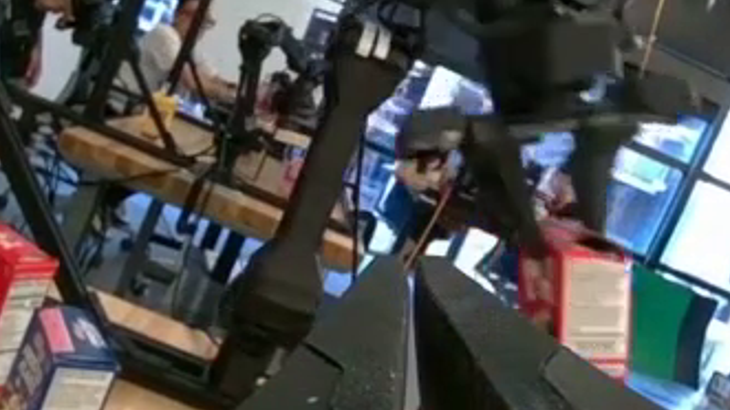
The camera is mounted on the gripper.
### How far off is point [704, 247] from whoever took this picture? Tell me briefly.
Somewhere near 499.4 cm.

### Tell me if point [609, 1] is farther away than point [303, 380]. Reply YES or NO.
YES.

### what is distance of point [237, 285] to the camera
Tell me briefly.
72.8 cm.

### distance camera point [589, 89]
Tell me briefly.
Point [589, 89] sits about 43.3 cm away.

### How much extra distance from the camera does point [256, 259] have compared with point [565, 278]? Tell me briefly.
30.6 cm farther.

